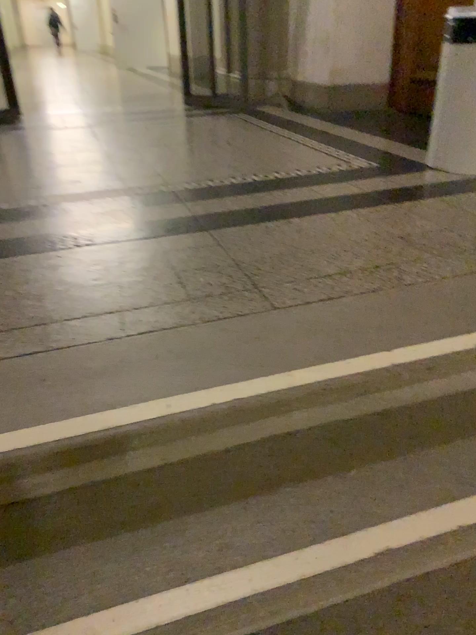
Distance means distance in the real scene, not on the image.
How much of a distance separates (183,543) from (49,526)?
263 mm

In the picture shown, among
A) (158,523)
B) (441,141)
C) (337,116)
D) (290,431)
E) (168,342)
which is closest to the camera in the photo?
(158,523)

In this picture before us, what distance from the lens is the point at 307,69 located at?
15.2ft

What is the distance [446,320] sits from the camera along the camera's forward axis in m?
1.33

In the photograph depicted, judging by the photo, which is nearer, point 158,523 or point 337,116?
point 158,523

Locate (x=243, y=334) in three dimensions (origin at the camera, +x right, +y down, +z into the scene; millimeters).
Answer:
(15, 60, 1309)

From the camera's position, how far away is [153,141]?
143 inches

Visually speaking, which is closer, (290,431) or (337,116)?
(290,431)

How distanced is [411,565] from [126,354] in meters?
0.74

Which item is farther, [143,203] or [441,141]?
[441,141]

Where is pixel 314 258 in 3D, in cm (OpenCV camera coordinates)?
(26, -17, 173)

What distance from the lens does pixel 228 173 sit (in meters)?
2.75

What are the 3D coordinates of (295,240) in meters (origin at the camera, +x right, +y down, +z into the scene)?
(0.21, -0.25, 1.88)

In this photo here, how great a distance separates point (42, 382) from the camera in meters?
1.16

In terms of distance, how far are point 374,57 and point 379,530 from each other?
440 cm

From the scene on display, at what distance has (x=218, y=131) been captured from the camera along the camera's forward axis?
393 centimetres

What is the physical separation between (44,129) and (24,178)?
165 centimetres

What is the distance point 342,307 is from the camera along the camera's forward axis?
4.64 ft

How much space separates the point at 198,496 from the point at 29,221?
5.17 feet

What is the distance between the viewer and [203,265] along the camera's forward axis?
170 centimetres

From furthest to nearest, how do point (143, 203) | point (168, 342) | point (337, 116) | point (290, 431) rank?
point (337, 116), point (143, 203), point (168, 342), point (290, 431)

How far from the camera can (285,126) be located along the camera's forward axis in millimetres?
4078

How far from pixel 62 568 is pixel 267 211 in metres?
1.60
